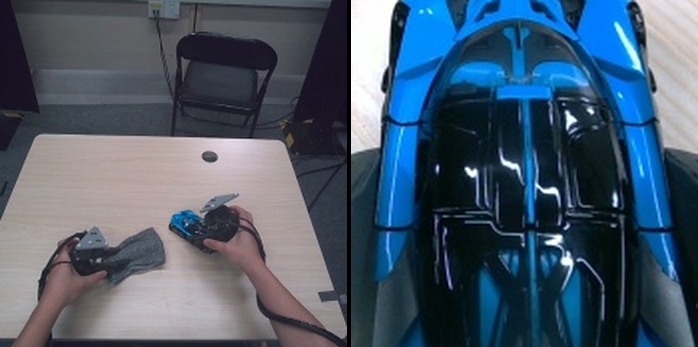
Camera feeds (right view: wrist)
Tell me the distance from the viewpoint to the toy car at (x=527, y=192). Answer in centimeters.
7.6 cm
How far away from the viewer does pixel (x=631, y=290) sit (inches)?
3.1 in
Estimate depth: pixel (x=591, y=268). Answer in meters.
0.077 m
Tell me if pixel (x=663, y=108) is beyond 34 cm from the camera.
no
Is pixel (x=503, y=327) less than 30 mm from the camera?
no
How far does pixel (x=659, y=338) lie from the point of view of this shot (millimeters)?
76 mm
